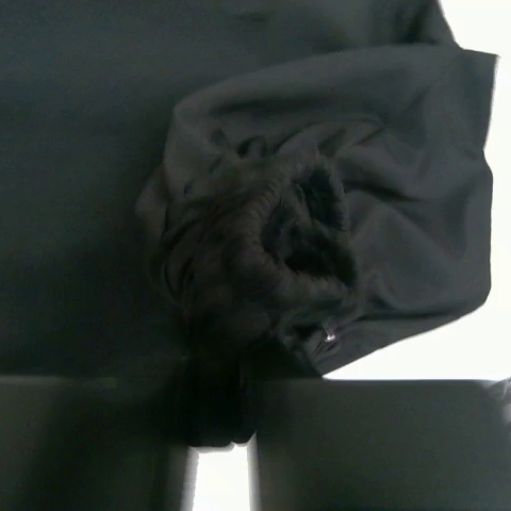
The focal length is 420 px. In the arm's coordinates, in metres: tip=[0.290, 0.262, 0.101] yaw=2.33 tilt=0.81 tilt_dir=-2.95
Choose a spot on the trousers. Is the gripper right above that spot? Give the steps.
Trousers: at (254, 246)
Spot straight below the gripper: (156, 263)
Offset right in the picture ≈ 0.000 m
Offset up in the picture ≈ 0.026 m
Picture right, in the arm's axes = (cos(yaw), sin(yaw)) = (cos(2.33), sin(2.33)) = (-0.688, 0.725)
Picture up, in the arm's axes = (-sin(yaw), cos(yaw)) = (-0.725, -0.688)
Move = offset right × picture right + offset up × picture up = 0.000 × (-0.688, 0.725) + 0.026 × (-0.725, -0.688) = (-0.019, -0.018) m
New position = tip + move = (0.290, 0.262) + (-0.019, -0.018) = (0.271, 0.244) m
Length of the move = √((-0.019)² + (-0.018)²) = 0.026 m
Lined up (within 0.02 m)? 0.026 ≥ 0.02, so no
